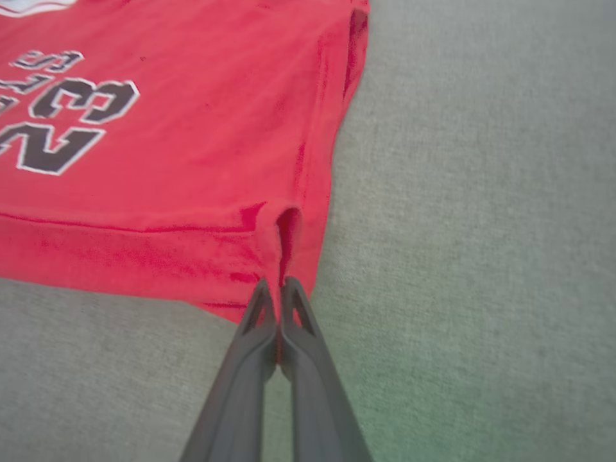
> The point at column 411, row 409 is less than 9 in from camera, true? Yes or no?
Yes.
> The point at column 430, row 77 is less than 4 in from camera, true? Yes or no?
No.
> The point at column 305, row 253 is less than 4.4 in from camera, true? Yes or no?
No.
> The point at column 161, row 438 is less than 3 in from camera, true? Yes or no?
No.
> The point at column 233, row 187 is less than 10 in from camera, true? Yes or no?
Yes.
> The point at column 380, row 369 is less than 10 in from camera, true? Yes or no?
Yes.
